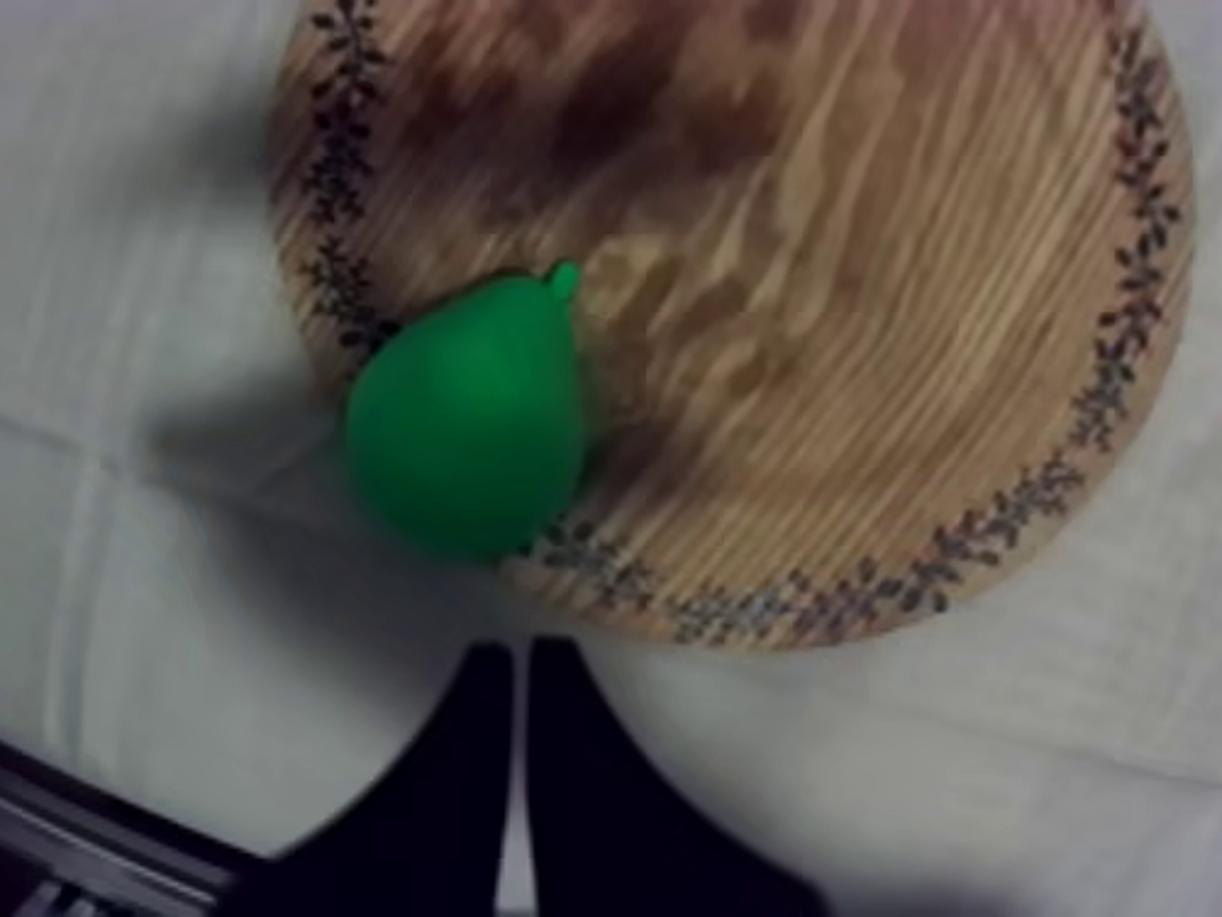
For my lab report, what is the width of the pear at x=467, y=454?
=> I'd say 65 millimetres.
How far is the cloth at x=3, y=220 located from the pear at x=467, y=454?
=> I get 201 millimetres.
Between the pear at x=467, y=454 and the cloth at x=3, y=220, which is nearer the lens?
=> The pear sits closer.
